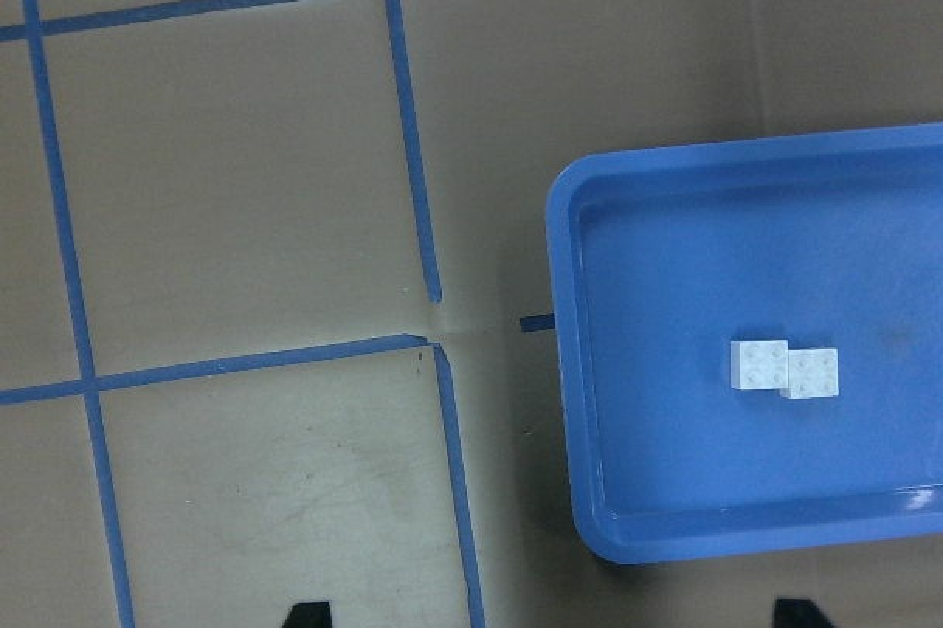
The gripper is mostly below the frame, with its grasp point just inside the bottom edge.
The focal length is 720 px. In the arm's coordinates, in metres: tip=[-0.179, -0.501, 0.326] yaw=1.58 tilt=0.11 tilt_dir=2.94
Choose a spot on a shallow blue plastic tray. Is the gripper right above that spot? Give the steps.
Shallow blue plastic tray: pixel (846, 242)
Where the gripper would land: (512, 430)
Offset right in the picture: about 0.230 m
Offset up in the picture: about 0.123 m
Picture right, in the arm's axes = (cos(yaw), sin(yaw)) = (cos(1.58), sin(1.58)) = (-0.009, 1.000)
Picture up, in the arm's axes = (-sin(yaw), cos(yaw)) = (-1.000, -0.009)
Move = offset right * picture right + offset up * picture up = 0.230 * (-0.009, 1.000) + 0.123 * (-1.000, -0.009) = (-0.125, 0.229) m
New position = tip + move = (-0.179, -0.501) + (-0.125, 0.229) = (-0.304, -0.272) m
Distance to move = sqrt((-0.125)^2 + 0.229^2) = 0.261 m
Lined up (within 0.02 m)? 0.261 >= 0.02, so no
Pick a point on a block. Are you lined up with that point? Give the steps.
Block: pixel (760, 362)
Where the gripper would land: (512, 430)
Offset right in the picture: about 0.163 m
Offset up in the picture: about 0.043 m
Picture right, in the arm's axes = (cos(yaw), sin(yaw)) = (cos(1.58), sin(1.58)) = (-0.009, 1.000)
Picture up, in the arm's axes = (-sin(yaw), cos(yaw)) = (-1.000, -0.009)
Move = offset right * picture right + offset up * picture up = 0.163 * (-0.009, 1.000) + 0.043 * (-1.000, -0.009) = (-0.044, 0.163) m
New position = tip + move = (-0.179, -0.501) + (-0.044, 0.163) = (-0.223, -0.338) m
Distance to move = sqrt((-0.044)^2 + 0.163^2) = 0.169 m
Lined up (within 0.02 m)? 0.169 >= 0.02, so no
